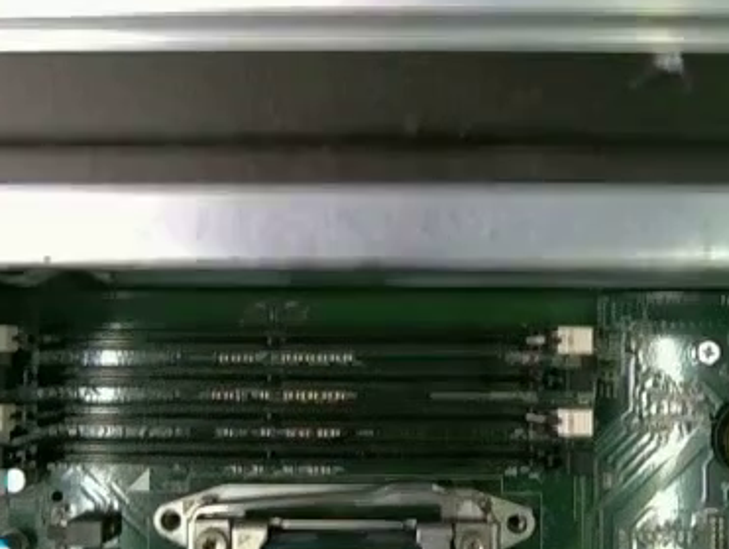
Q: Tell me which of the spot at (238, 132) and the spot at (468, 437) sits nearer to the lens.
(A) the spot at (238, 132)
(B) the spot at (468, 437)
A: A
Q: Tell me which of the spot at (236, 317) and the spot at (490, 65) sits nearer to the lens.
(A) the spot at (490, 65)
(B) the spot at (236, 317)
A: A
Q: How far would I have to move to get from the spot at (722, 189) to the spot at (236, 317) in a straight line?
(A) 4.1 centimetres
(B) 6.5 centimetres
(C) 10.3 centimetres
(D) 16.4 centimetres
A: D
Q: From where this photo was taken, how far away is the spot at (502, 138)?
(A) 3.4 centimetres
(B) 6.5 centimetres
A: B
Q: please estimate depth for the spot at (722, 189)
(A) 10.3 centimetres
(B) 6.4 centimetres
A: B
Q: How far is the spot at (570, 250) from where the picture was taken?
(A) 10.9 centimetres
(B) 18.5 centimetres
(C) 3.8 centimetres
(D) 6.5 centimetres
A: D
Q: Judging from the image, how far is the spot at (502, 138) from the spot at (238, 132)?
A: 2.2 centimetres.
